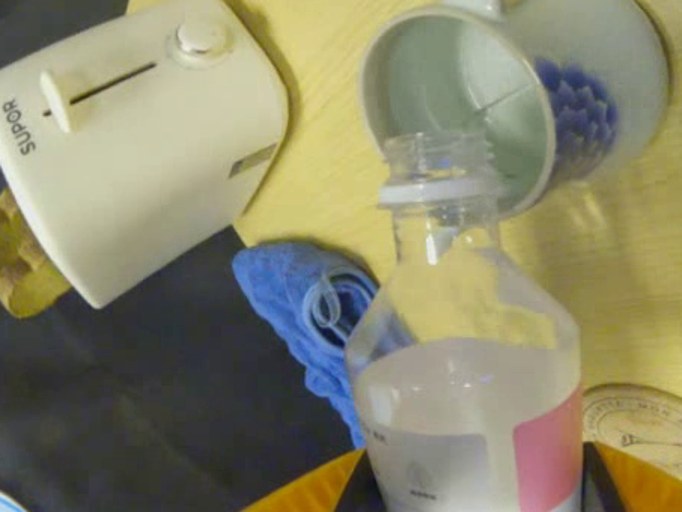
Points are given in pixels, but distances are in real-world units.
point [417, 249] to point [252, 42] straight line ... 217mm.
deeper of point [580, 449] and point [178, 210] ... Point [178, 210].
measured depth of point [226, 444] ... 419mm.
